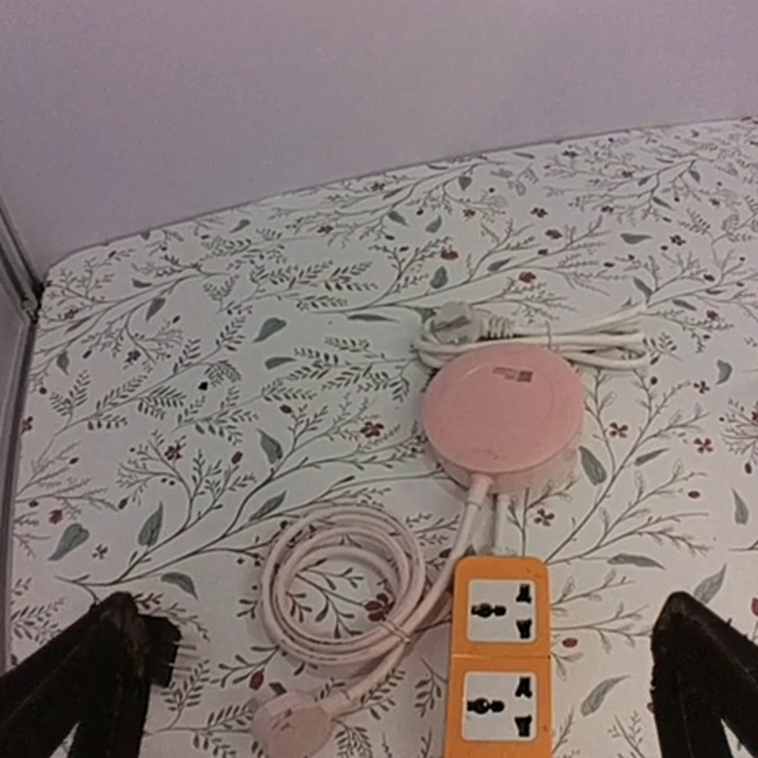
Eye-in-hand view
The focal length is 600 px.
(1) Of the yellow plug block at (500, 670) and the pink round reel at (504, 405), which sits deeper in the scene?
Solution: The pink round reel.
